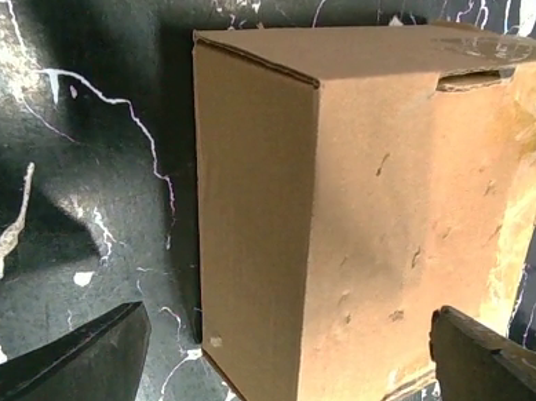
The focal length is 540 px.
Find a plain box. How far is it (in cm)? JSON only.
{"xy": [378, 157], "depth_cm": 12.6}
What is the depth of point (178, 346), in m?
0.20
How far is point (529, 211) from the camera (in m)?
0.18
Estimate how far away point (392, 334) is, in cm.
16.3
